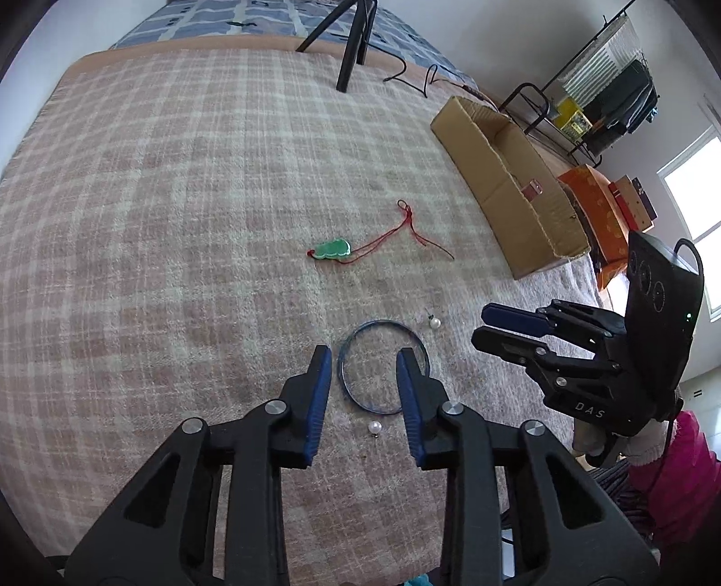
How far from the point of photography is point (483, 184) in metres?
0.300

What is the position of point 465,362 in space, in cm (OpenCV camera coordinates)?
(9.0, 6.8, 22.2)

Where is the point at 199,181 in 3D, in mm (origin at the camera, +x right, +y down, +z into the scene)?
(-132, -84, 188)

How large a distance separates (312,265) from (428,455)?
159 millimetres

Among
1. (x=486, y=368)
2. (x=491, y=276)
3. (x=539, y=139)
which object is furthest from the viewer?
(x=539, y=139)

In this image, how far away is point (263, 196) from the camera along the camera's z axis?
207mm

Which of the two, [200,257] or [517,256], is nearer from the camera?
[200,257]

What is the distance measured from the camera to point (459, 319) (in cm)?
23.5

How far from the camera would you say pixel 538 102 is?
145.2cm

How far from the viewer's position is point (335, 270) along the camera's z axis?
207 mm

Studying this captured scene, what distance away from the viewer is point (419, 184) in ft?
0.938

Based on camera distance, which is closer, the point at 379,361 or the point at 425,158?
the point at 379,361

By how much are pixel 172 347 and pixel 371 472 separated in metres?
0.156

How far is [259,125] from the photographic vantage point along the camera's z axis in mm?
235

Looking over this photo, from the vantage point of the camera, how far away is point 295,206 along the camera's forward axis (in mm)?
214

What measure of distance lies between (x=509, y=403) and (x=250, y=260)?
0.262 meters

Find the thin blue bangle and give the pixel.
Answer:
(382,322)

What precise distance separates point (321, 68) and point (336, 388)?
16.83 inches
